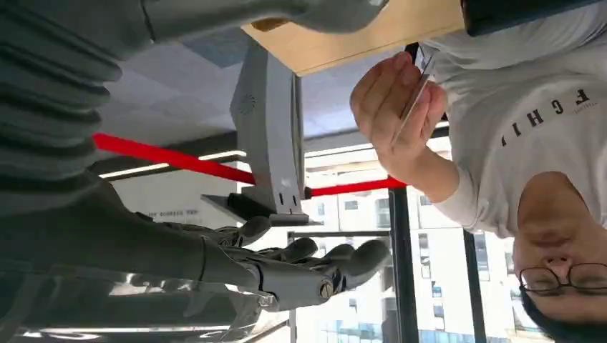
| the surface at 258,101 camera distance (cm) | 129.3 |
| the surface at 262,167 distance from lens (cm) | 123.4 |
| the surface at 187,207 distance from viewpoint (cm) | 338.4 |
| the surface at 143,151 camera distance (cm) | 87.7 |
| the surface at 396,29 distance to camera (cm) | 47.3 |
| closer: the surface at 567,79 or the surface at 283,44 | surface at 283,44 |
